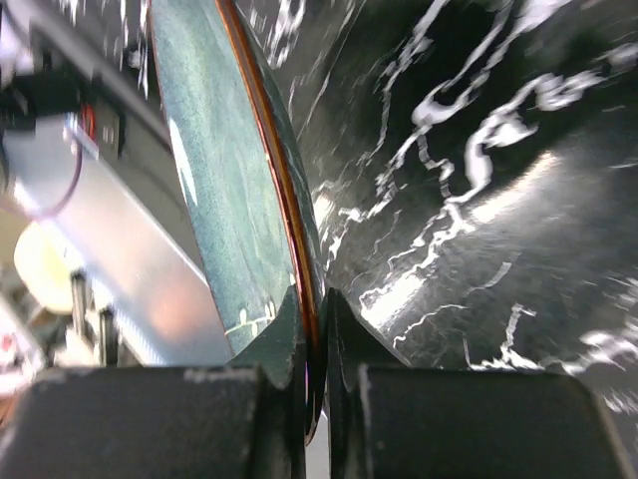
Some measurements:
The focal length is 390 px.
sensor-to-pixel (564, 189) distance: 0.22 metres
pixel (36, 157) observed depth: 0.71 metres
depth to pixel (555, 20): 0.19 metres
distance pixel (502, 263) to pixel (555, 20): 0.14 metres
